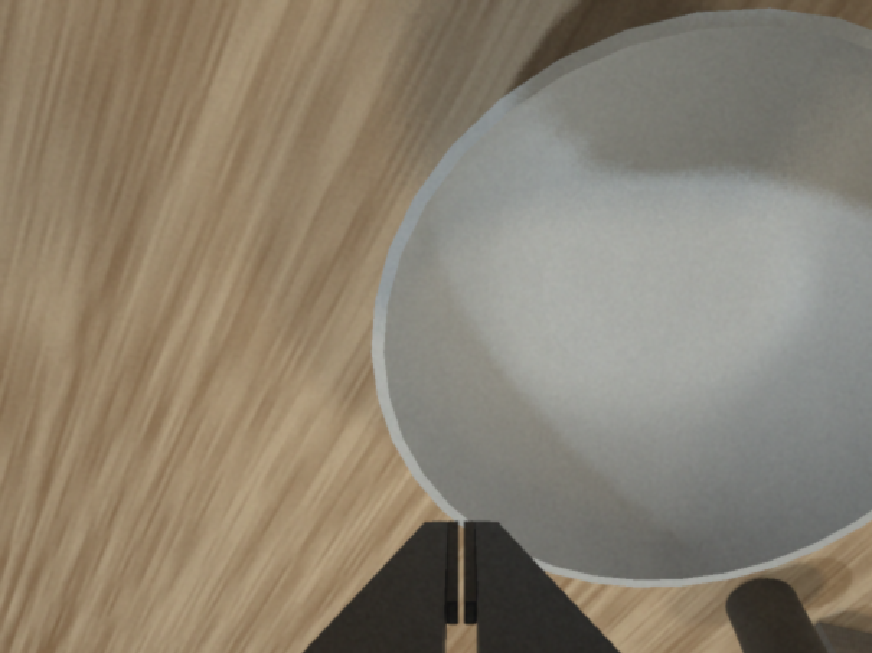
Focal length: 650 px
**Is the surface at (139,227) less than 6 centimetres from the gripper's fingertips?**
No.

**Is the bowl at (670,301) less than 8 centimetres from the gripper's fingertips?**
No.

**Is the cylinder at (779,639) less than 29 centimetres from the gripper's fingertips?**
Yes.

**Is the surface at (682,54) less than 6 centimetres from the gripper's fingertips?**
No.

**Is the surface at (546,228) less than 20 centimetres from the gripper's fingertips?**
Yes.

